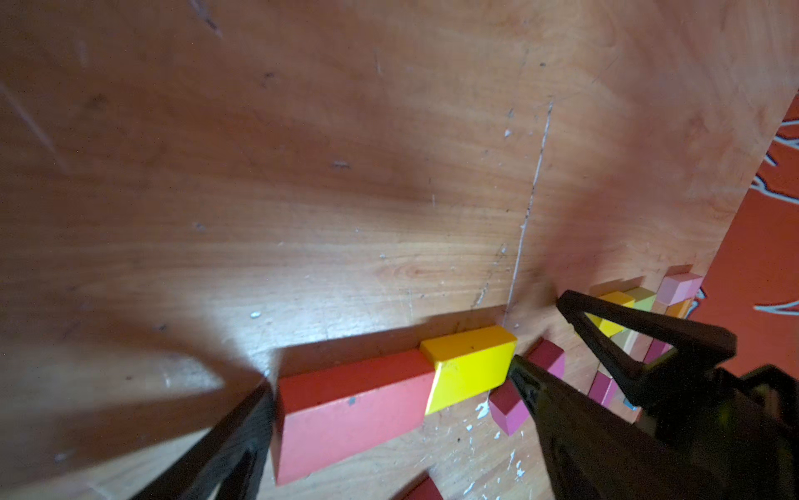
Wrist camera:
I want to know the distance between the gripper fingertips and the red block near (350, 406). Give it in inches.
0.7 inches.
